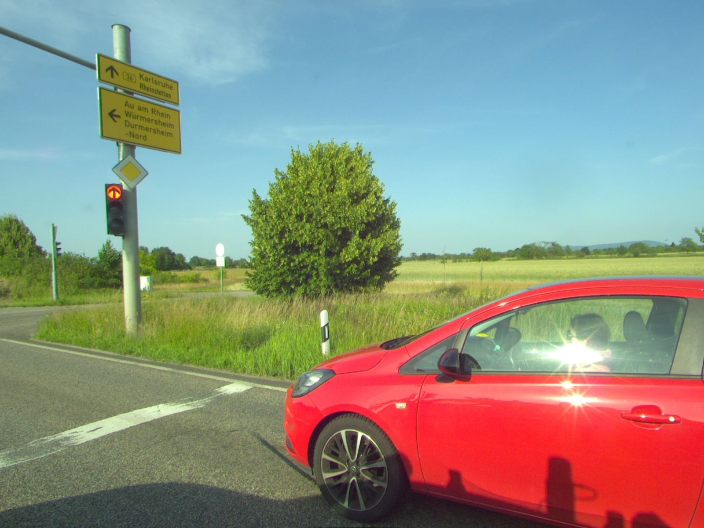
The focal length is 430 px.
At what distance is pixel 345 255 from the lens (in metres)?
17.1

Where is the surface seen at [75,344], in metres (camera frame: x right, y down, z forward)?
(-6.13, 1.71, 9.59)

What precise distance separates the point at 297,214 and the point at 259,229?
5.74 ft

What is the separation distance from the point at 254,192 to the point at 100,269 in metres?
17.9

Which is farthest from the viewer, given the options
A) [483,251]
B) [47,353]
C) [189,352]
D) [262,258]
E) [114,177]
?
[483,251]

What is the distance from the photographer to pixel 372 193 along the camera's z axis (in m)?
18.3

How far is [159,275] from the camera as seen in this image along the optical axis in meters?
68.1

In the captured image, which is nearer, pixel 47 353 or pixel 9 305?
pixel 47 353

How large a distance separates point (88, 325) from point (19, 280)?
21146 mm

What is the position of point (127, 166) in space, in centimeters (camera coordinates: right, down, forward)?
(-528, -220, 1026)

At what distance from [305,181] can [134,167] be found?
8.01 metres

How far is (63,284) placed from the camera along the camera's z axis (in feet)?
89.1

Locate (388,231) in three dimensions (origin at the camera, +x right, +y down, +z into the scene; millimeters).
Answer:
(1554, -1330, 18551)

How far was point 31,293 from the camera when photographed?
25.5m

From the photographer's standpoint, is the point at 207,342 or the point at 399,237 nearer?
the point at 207,342

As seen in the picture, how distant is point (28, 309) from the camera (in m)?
18.3

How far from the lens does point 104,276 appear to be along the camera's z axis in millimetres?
30105

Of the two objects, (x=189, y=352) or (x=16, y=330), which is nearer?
(x=189, y=352)

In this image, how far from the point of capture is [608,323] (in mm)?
2358

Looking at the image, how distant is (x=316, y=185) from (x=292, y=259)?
10.3 ft

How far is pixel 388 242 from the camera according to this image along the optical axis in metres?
18.2

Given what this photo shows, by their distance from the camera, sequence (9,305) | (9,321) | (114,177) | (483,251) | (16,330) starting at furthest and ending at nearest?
(483,251) → (9,305) → (9,321) → (16,330) → (114,177)

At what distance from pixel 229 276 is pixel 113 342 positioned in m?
70.2
